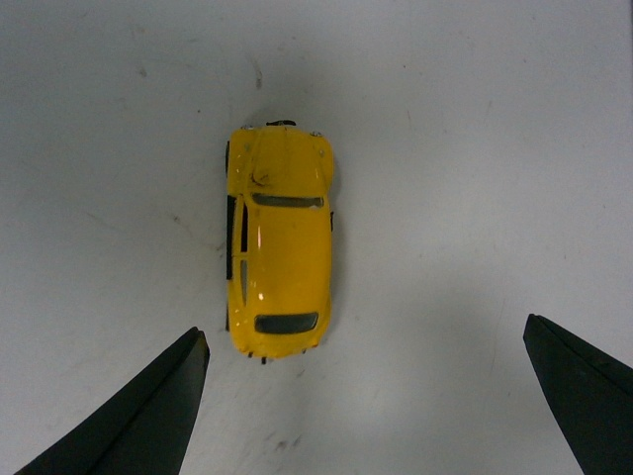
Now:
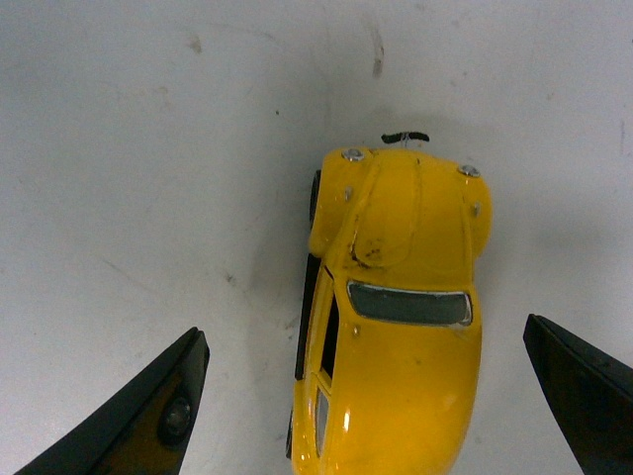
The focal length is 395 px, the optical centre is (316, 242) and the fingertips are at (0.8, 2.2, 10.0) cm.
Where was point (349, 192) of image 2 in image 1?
[247, 146]
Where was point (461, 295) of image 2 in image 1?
[317, 197]
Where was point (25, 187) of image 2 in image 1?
[25, 165]
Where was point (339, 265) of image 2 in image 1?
[245, 186]
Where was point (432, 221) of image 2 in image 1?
[297, 158]
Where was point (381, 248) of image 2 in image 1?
[268, 174]
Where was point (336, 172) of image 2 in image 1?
[238, 137]
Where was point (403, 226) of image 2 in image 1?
[280, 161]
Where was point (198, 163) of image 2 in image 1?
[149, 145]
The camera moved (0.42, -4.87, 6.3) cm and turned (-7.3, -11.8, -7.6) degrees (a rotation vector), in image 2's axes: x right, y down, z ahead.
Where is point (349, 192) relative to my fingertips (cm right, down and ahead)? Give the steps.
In image 1: (247, 146)
Lens distortion: small
Corrected for the turn = (247, 146) rotated by (7.3, 11.8, 7.6) degrees = (345, 89)
Shift in y = 89 - 192 = -103 px
Pixels from centre = 89 - 242 = -153 px
Depth = (focal length × move down - pixels from centre × move ahead) / shift = (395 × (-4.87) - (-153) × 6.3) / (-103) = (-1923.65 - (-963.9)) / (-103) = -959.75 / (-103) = 9.3 cm
Right of the camera = (x - centre x) × depth / focal length = (349 - 316) × 9.3 / 395 = 0.8 cm
Down from the camera = (y - centre y) × depth / focal length = (192 - 242) × 9.3 / 395 = -1.2 cm
Offset = (right, down, depth) - fingertips = (0.8, -1.2, 9.3) - (0.8, 2.2, 10.0) = (0.0, -3.4, -0.7) cm
Between the fingers? no
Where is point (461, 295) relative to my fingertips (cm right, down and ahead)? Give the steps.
In image 1: (317, 197)
Lens distortion: small
Corrected for the turn = (317, 197) rotated by (7.3, 11.8, 7.6) degrees = (410, 149)
Shift in y = 149 - 295 = -146 px
Pixels from centre = 149 - 242 = -93 px
Depth = (focal length × move down - pixels from centre × move ahead) / shift = (395 × (-4.87) - (-93) × 6.3) / (-146) = (-1923.65 - (-585.9)) / (-146) = -1337.75 / (-146) = 9.2 cm
Right of the camera = (x - centre x) × depth / focal length = (461 - 316) × 9.2 / 395 = 3.4 cm
Down from the camera = (y - centre y) × depth / focal length = (295 - 242) × 9.2 / 395 = 1.2 cm
Offset = (right, down, depth) - fingertips = (3.4, 1.2, 9.2) - (0.8, 2.2, 10.0) = (2.6, -1.0, -0.8) cm
Between the fingers? maybe
